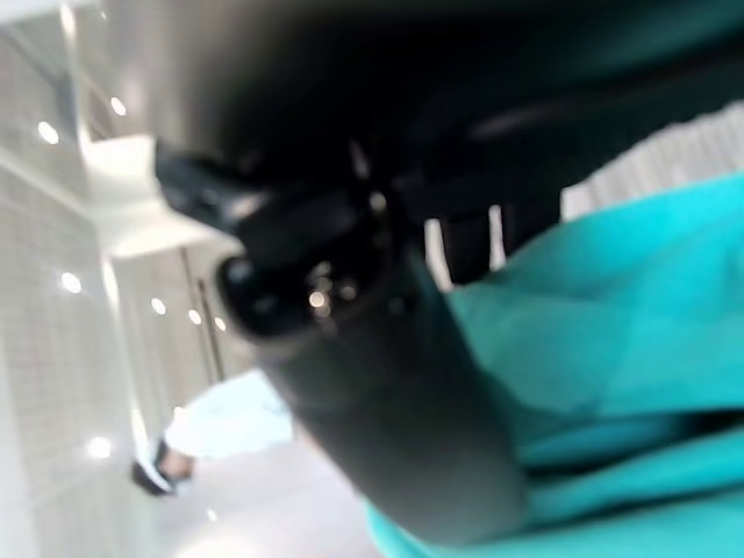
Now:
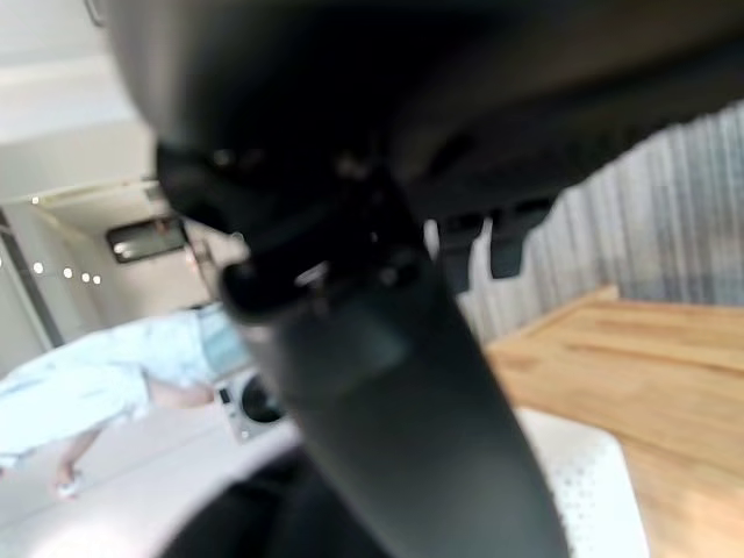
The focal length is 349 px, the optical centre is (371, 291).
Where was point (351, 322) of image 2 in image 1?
moved
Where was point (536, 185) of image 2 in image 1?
on the gripper
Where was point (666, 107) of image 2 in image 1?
on the gripper
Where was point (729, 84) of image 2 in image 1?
on the gripper
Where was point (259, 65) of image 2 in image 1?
on the gripper
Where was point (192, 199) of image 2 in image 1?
on the gripper
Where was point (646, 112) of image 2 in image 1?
on the gripper
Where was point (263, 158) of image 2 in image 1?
on the gripper
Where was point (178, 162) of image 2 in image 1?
on the gripper
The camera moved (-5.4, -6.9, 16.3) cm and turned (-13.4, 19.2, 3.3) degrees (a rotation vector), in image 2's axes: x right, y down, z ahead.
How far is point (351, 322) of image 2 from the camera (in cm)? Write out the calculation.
Match in image 1: it moved, so can't triangulate
Estimated depth: about 5.8 cm
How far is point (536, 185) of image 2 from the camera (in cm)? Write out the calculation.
Match in image 1: it moves with the camera, so can't triangulate
Estimated depth: about 7.5 cm
